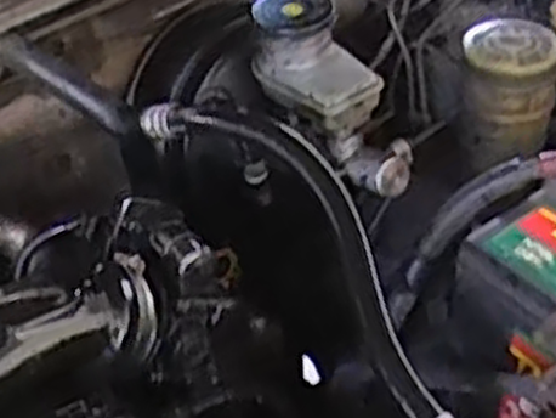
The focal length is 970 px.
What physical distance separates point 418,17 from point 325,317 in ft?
0.977

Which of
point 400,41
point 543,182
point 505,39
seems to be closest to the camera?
point 543,182

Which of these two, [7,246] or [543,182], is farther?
[7,246]

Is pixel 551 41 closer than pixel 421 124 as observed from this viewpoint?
Yes

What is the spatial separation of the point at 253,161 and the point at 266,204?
0.153 ft

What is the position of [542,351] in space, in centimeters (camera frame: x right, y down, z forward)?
(17.7, 9.6, 64.6)

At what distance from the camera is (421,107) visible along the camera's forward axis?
0.891 m

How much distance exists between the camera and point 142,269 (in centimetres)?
68.6

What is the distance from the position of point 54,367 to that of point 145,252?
110 mm

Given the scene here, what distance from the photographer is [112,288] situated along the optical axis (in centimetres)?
66.5

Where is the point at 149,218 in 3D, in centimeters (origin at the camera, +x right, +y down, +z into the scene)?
(-9.7, 0.7, 73.0)

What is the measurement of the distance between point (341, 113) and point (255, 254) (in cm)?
15.5

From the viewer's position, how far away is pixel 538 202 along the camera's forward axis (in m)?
0.699

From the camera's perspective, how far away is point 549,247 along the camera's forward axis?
0.646 metres

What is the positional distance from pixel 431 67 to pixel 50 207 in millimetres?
379

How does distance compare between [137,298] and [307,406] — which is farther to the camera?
[307,406]

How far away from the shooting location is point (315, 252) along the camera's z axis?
2.739 feet

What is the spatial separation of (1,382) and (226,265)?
0.271 m

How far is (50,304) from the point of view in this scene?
64.0 cm

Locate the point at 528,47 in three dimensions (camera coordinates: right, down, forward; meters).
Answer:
(0.199, -0.127, 0.783)

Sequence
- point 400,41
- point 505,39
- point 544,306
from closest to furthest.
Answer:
point 544,306 → point 505,39 → point 400,41

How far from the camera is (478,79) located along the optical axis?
0.787 meters

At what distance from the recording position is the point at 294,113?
82.5 centimetres
